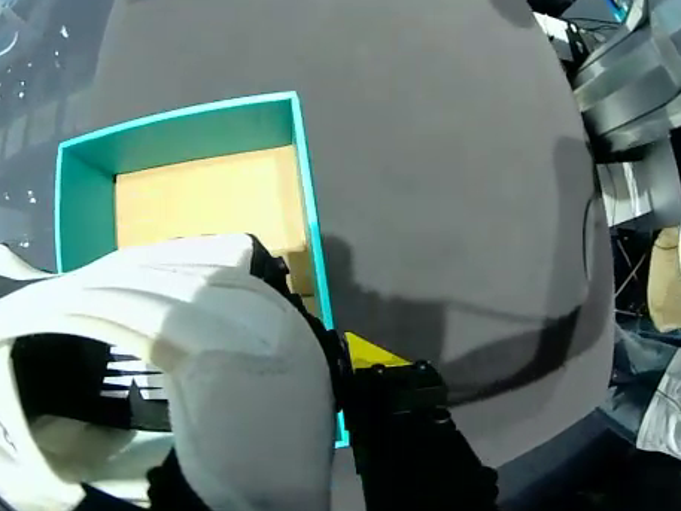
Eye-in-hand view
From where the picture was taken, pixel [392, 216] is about 0.436 m away.
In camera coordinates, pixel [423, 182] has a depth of 0.442 m.
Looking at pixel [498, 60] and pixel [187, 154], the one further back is pixel [498, 60].
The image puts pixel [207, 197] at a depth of 0.402 m.
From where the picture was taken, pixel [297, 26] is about 0.421 m away.
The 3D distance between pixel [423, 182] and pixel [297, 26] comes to 0.337 m.
